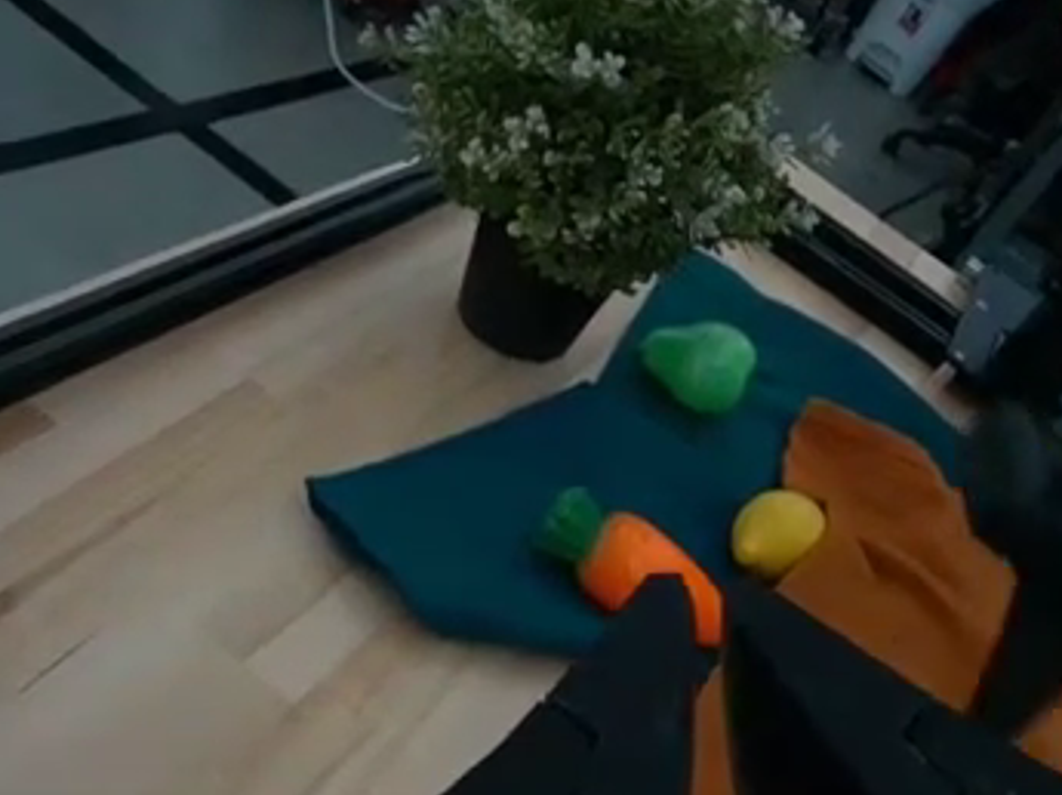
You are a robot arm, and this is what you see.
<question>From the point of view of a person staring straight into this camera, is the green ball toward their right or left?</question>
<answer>left</answer>
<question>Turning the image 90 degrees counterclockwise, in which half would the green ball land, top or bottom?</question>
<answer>top</answer>
